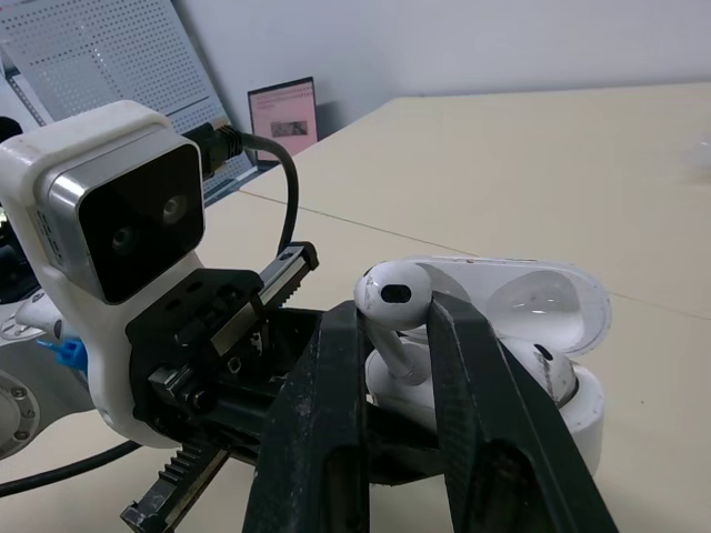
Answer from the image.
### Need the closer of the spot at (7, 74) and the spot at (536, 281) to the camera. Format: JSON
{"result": "spot at (536, 281)"}

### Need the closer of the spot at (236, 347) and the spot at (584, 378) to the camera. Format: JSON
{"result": "spot at (584, 378)"}

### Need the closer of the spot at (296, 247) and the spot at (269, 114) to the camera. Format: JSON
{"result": "spot at (296, 247)"}

